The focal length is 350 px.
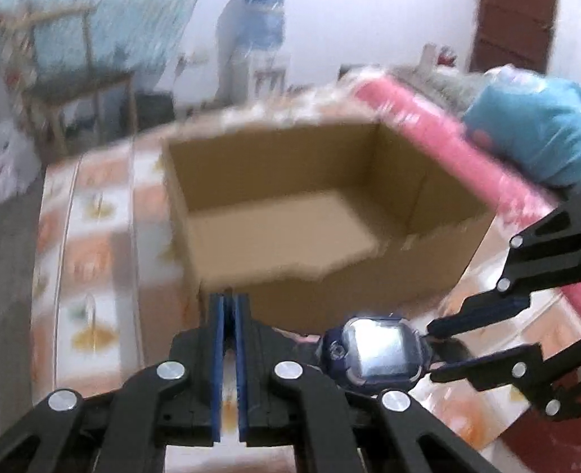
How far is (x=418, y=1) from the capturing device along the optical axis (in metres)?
2.16

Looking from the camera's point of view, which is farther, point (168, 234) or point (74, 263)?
point (168, 234)

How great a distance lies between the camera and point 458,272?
0.37m

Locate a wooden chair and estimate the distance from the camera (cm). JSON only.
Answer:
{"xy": [70, 86], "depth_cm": 104.1}

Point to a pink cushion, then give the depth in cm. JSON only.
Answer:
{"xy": [463, 159], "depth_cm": 61.0}

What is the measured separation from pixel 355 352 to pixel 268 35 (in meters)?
1.97

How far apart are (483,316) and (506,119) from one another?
59.8 cm

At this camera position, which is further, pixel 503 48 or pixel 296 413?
pixel 503 48

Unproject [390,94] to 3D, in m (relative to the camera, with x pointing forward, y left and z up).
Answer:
(0.789, -0.262, 0.346)

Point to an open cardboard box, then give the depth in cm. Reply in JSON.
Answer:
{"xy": [339, 300], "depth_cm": 28.2}

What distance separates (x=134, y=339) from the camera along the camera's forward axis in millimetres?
293

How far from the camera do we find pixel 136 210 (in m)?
0.43

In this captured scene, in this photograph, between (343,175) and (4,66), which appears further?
(4,66)

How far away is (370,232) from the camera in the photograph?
0.45m

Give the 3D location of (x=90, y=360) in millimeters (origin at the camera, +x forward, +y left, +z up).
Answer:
(264, 178, -118)

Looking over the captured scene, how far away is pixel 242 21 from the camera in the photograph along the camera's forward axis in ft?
5.58

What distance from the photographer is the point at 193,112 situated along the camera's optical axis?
6.334 ft

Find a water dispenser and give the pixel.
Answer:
[255,47]

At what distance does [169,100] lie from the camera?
5.050 feet

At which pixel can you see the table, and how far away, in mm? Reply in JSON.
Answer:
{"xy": [92, 266], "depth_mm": 349}

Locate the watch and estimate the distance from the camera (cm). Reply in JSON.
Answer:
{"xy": [379, 353], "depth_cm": 14.4}

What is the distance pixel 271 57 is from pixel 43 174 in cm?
137.9

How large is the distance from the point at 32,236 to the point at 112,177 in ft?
2.65
